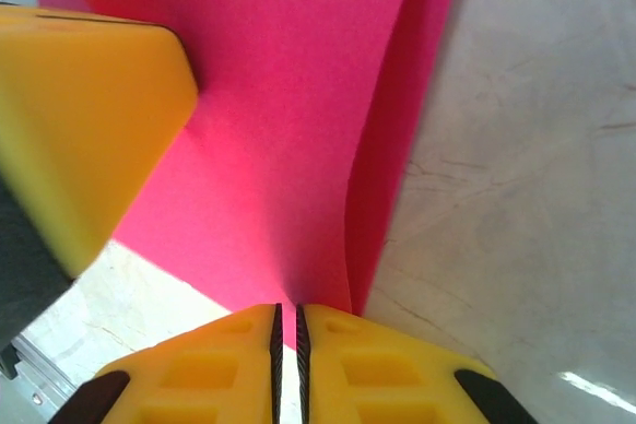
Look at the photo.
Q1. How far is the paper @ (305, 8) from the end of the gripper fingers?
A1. About 2.6 in from the paper @ (305, 8).

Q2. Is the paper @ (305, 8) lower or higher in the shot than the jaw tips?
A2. The paper @ (305, 8) is higher in the shot.

